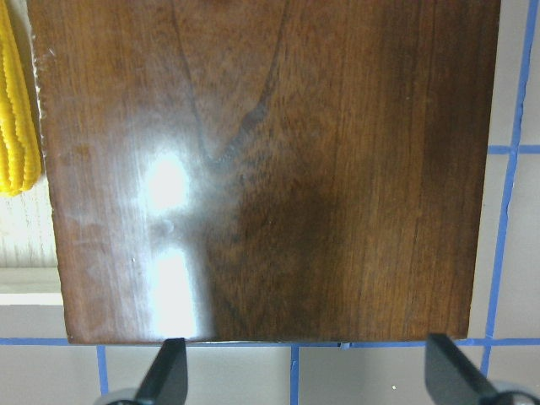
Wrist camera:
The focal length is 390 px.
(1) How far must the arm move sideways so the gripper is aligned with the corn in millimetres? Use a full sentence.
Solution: Taken left-right from the claw, the corn is located 195 mm to the left.
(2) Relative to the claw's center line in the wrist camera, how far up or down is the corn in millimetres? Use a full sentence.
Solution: Relative to where the jaws point in the wrist view, the corn is 81 mm up.
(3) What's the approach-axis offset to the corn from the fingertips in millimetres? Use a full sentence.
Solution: Along the gripper's pointing direction, the corn lies ahead of the fingertips by 129 mm.
